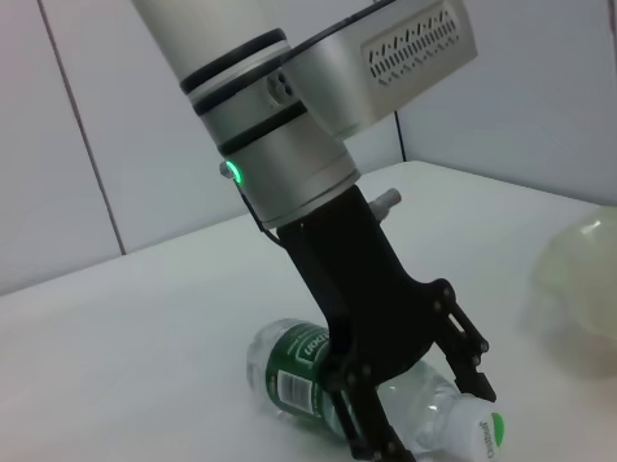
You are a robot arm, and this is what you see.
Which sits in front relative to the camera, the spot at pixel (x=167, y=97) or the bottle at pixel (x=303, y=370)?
the bottle at pixel (x=303, y=370)
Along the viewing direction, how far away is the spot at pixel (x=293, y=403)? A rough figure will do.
48 centimeters
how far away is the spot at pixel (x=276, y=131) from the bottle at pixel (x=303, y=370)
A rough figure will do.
17 centimeters
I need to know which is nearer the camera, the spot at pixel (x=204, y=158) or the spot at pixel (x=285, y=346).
the spot at pixel (x=285, y=346)
